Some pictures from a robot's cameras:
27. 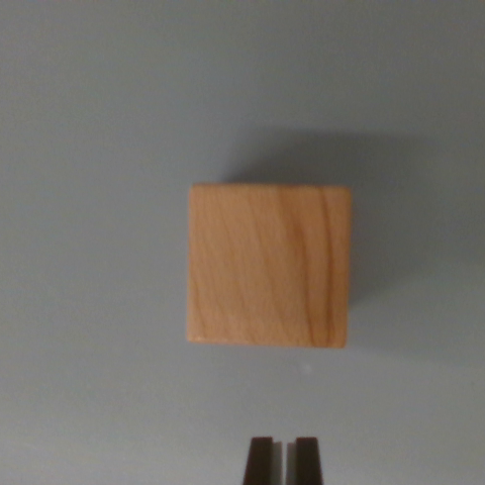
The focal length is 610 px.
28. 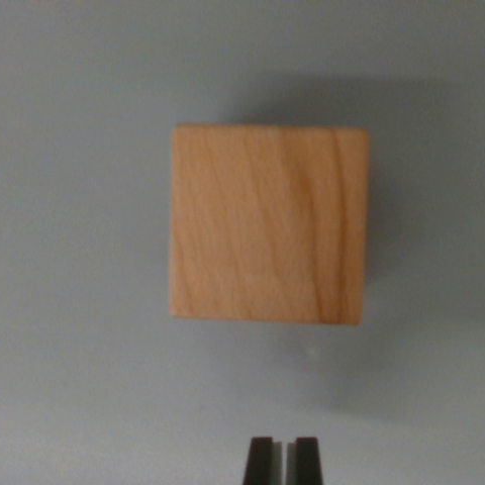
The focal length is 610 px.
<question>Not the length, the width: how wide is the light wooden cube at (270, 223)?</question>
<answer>4.4 centimeters</answer>
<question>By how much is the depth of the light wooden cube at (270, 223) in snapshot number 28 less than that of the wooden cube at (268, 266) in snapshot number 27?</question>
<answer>3.0 centimeters</answer>
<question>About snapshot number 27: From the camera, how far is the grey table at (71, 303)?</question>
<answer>21.1 centimeters</answer>
